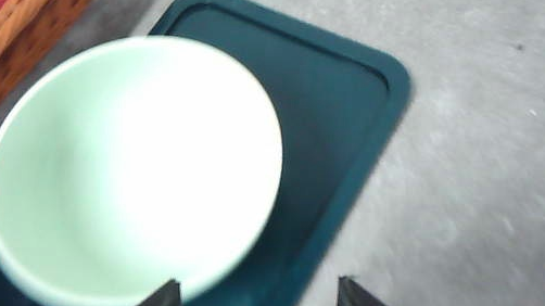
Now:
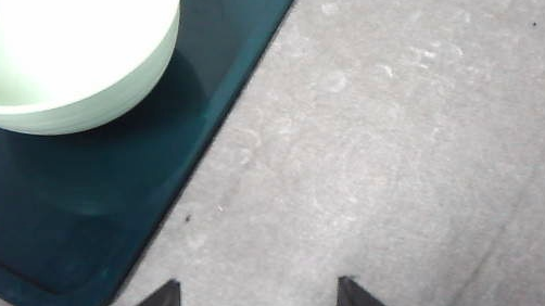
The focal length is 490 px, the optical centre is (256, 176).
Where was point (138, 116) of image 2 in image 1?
hidden
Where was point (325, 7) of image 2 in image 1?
[433, 134]
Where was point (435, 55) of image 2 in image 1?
out of view
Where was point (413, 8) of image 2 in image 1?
[538, 141]
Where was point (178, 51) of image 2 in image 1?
hidden
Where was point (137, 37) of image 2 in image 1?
[226, 174]
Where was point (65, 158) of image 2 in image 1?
out of view
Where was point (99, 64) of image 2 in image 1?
[184, 196]
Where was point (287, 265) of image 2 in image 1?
out of view
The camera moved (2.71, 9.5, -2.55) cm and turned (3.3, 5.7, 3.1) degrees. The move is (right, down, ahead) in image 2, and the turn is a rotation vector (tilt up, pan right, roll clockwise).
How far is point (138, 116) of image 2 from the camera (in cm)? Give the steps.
Match in image 1: hidden, so can't triangulate
Estimated depth ≈ 27.8 cm
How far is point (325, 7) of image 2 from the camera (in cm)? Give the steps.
Match in image 1: (433, 134)
Lens distortion: small
Corrected for the turn = (433, 134) rotated by (-3.3, -5.7, -3.1) degrees = (377, 155)
Parallax in y = 155 - 7 = 148 px
Pixels from centre = 155 - 176 = -21 px
Depth = (focal length * move down - pixels from centre * move ahead) / parallax = (490 * 9.5 - (-21) * (-2.55)) / 148 = (4655 - 53.55) / 148 = 4601.45 / 148 = 31.1 cm
